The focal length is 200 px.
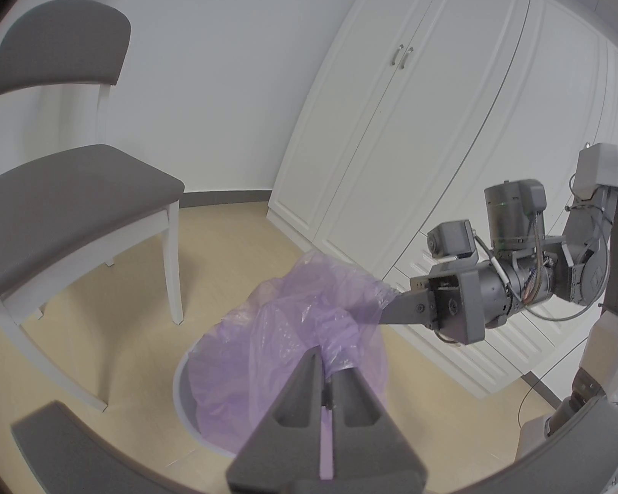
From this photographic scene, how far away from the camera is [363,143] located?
75.4 centimetres

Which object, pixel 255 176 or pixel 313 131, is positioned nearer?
pixel 313 131

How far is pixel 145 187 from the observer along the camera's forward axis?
0.870 ft

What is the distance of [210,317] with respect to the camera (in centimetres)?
59.0

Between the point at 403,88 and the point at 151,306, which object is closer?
the point at 151,306

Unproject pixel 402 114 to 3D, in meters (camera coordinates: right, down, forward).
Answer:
(0.355, -0.517, 0.624)

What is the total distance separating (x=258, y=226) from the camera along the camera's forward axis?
1146 millimetres

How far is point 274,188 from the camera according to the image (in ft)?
3.75

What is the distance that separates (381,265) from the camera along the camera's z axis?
2.686ft

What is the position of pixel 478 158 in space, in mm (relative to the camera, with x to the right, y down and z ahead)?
(571, -305, 495)

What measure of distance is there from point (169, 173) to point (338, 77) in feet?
3.06

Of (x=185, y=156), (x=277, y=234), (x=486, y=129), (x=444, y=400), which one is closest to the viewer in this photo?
(x=486, y=129)

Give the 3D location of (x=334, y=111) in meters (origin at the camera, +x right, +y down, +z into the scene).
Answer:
(0.112, -0.629, 0.799)

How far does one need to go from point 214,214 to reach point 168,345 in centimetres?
79.1

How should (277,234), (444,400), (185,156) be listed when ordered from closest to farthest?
(444,400)
(185,156)
(277,234)

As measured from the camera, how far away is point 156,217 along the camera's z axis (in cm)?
30.5

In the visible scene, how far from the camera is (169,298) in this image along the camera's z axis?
46.5 cm

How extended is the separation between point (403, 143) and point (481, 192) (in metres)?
0.34

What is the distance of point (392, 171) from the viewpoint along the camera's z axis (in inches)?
27.82

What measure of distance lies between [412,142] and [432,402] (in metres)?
1.03

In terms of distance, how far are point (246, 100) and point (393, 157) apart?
0.79 metres

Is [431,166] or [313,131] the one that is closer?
[431,166]

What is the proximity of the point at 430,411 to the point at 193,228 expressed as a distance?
131.2 centimetres
